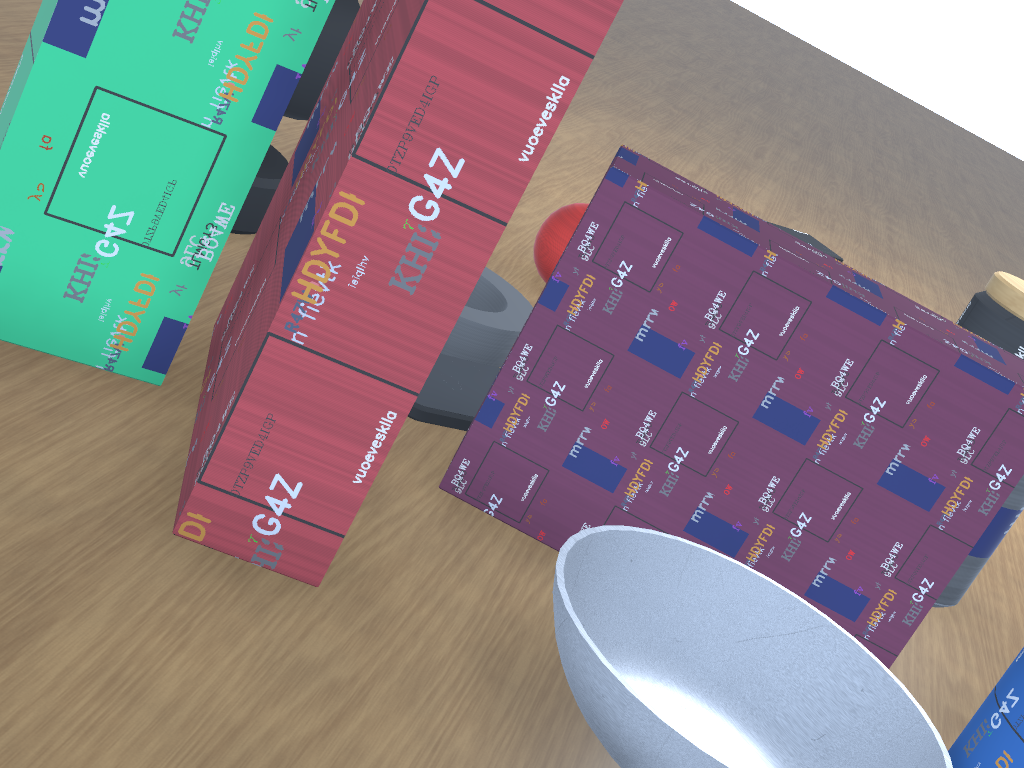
viewer distance to the box at [747, 408] - 25.3 inches
Distance (the box at [747, 408], point [103, 325]) - 10.5 inches
camera proximity point [539, 87] vs point [753, 326] - point [539, 87]
point [514, 221] camera range - 45.2 inches
point [303, 428] depth (from camera) - 20.6 inches
camera depth of point [738, 395] - 25.2 inches
